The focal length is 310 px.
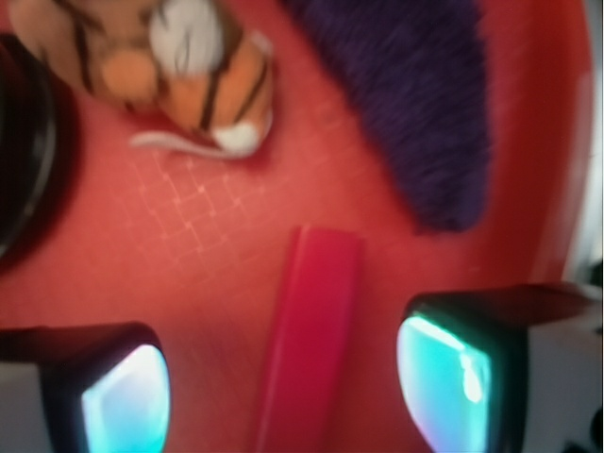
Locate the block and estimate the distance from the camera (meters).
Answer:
(310, 339), 0.068 meters

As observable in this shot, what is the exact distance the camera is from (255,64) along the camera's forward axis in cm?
7.4

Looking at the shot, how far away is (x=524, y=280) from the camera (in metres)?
0.09

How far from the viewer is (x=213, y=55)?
0.222 feet

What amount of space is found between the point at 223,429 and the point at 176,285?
0.05 metres

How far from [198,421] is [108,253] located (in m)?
0.06

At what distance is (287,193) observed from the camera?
0.10 metres

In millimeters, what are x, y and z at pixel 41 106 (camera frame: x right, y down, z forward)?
(-72, -37, 85)

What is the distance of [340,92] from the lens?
0.10 m

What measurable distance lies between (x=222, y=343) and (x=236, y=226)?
0.04m

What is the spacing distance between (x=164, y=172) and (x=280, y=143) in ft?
0.12

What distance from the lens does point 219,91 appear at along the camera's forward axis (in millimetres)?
73

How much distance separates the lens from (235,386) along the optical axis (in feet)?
0.30

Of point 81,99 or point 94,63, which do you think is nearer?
point 94,63

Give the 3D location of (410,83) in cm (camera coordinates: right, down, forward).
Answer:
(3.3, -4.0, 8.2)

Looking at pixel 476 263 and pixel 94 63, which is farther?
pixel 476 263

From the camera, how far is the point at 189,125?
78 millimetres
